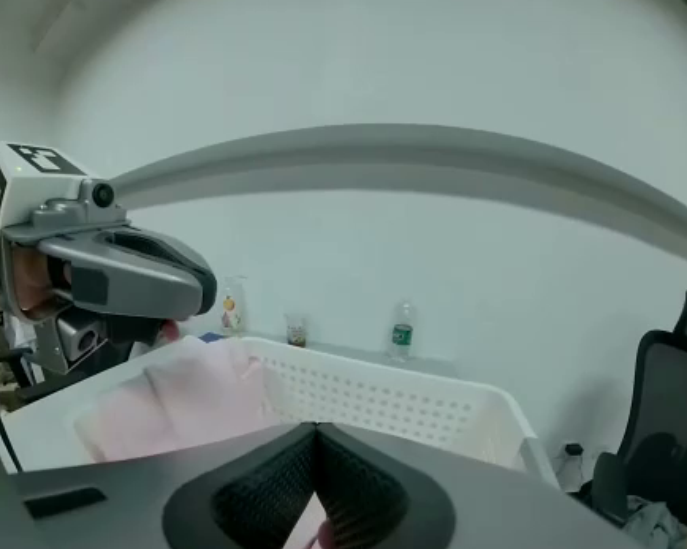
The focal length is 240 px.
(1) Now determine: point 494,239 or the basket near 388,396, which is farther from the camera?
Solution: Point 494,239.
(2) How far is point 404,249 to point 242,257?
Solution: Roughly 62.2 cm.
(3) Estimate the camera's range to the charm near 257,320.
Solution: Not in frame.
